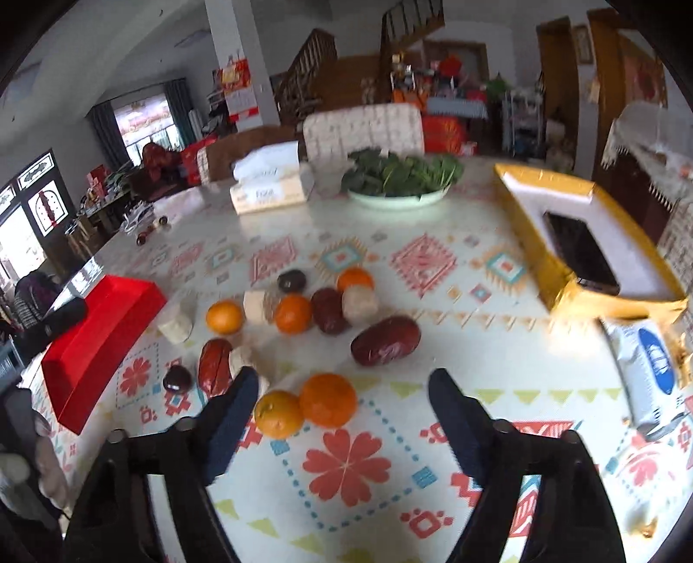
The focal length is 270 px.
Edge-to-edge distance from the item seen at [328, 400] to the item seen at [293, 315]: 57 mm
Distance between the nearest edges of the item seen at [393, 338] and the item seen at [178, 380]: 143 mm
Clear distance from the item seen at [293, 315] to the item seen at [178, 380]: 92 mm
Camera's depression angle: 40 deg
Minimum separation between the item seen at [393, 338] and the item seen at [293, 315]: 45 mm
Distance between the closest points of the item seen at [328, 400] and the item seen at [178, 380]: 113 mm
